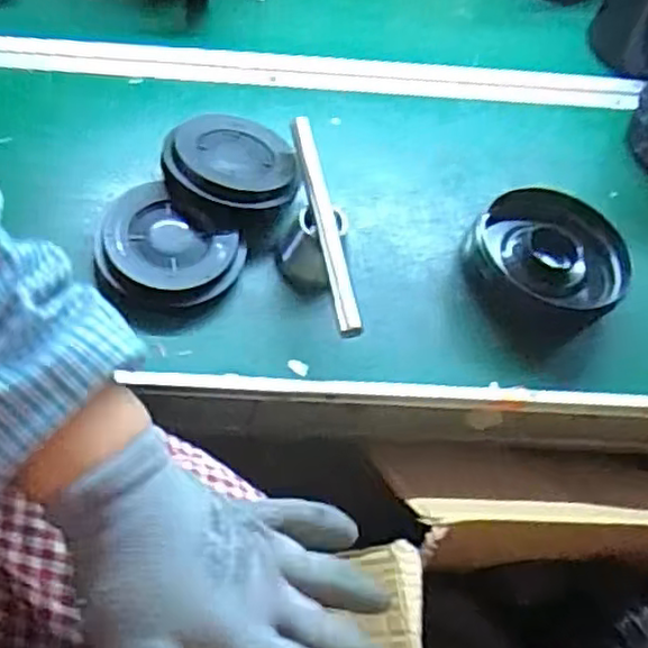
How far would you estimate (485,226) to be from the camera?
2.195ft

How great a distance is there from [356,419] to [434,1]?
0.53 m

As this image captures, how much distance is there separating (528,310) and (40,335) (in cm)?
44.4

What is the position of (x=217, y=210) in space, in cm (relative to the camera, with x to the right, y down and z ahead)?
(-9.1, -9.6, 59.3)

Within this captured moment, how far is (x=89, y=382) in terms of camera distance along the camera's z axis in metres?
0.29

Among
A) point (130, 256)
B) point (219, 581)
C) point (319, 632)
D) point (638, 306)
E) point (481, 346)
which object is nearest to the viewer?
point (219, 581)

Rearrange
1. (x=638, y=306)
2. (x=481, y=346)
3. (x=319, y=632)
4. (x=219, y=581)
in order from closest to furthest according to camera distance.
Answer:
(x=219, y=581) < (x=319, y=632) < (x=481, y=346) < (x=638, y=306)

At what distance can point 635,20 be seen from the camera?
2.769ft

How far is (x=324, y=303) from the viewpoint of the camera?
610 mm

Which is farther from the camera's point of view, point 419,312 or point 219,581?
point 419,312

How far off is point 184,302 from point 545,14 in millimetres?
604

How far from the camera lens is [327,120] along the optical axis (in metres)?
0.72

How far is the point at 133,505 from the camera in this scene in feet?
0.99

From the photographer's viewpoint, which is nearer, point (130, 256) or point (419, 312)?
point (130, 256)

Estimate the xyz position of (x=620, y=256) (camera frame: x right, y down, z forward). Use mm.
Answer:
(229, -59, 623)

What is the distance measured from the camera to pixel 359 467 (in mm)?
691

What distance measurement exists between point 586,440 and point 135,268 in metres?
0.48

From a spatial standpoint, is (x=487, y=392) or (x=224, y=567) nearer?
(x=224, y=567)

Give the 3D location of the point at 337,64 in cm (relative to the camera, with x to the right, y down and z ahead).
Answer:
(1.2, -27.5, 74.9)

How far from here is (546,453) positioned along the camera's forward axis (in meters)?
0.79

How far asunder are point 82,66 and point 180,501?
1.725ft

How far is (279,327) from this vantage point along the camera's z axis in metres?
0.59

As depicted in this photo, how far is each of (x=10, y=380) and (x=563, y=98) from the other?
70.5 centimetres
